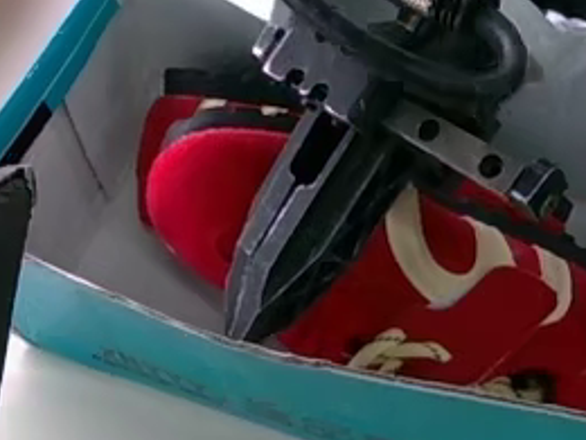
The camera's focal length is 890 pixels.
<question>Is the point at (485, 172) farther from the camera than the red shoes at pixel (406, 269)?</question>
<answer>No.</answer>
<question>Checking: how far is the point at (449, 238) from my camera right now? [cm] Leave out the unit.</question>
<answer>27.0</answer>
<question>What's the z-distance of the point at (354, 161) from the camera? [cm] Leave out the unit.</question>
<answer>23.1</answer>
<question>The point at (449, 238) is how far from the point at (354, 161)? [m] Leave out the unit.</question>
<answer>0.054</answer>
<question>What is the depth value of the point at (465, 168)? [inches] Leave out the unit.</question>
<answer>8.7</answer>
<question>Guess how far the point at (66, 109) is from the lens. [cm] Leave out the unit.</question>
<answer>31.4</answer>
